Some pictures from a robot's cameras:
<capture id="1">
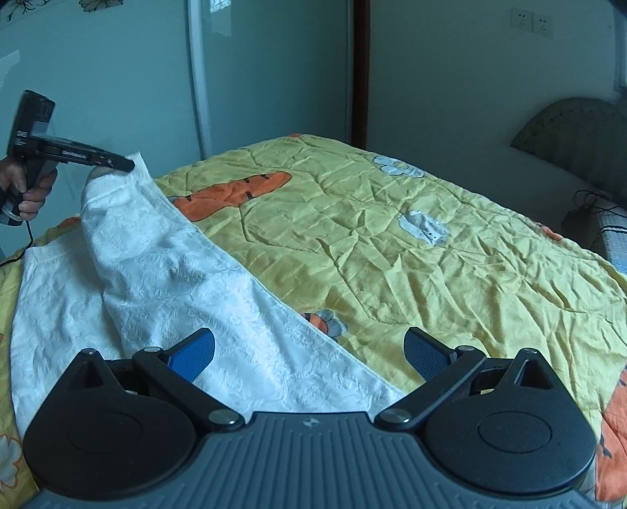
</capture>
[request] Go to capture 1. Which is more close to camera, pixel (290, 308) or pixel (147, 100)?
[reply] pixel (290, 308)
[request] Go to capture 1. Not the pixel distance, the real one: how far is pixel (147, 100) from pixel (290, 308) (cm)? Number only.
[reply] 79.4
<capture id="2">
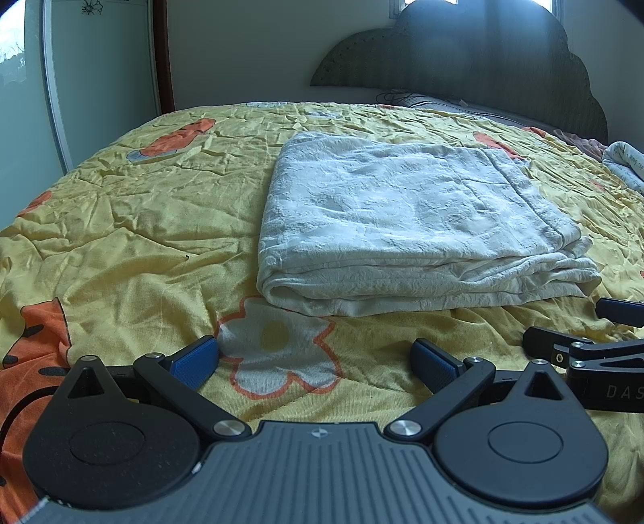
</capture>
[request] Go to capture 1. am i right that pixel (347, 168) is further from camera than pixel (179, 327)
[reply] Yep
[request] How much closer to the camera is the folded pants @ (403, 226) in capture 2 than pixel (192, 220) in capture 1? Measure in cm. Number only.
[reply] 16.8
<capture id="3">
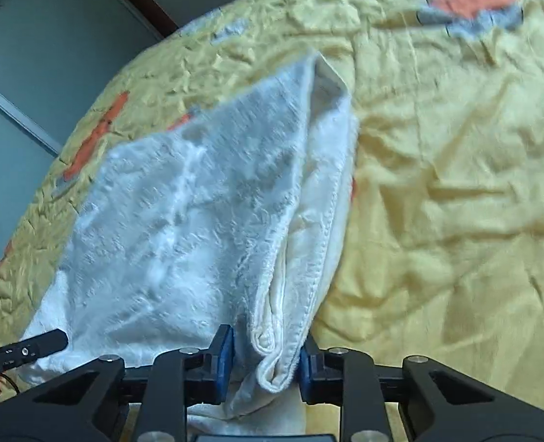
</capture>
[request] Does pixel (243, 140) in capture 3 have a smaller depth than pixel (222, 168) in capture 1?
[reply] Yep
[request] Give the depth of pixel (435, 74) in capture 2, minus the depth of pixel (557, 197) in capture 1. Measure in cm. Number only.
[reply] 37.7
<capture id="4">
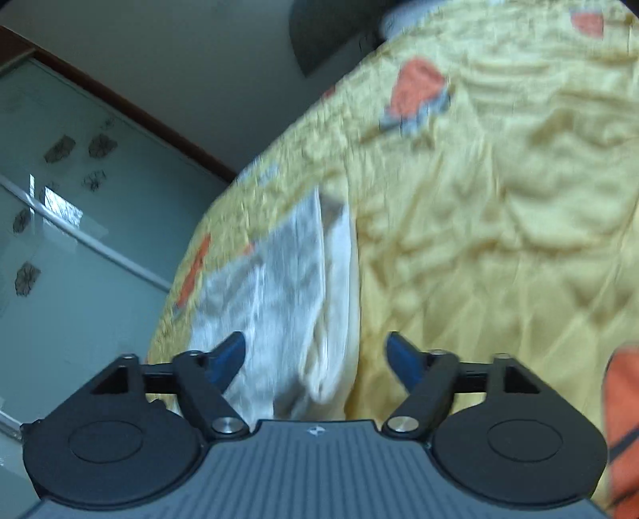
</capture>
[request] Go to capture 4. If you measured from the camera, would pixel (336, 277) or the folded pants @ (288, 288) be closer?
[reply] pixel (336, 277)
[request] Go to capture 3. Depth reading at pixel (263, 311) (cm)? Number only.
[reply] 13.2
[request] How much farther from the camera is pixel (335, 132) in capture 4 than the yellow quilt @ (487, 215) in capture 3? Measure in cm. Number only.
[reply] 29.3
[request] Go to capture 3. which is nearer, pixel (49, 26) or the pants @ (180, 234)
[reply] pants @ (180, 234)
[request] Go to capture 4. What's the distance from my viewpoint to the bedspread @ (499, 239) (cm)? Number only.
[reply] 15.6
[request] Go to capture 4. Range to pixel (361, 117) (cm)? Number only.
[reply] 39.9
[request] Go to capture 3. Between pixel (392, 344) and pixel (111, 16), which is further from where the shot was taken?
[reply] pixel (111, 16)
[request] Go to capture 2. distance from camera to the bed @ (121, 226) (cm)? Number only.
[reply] 22.7
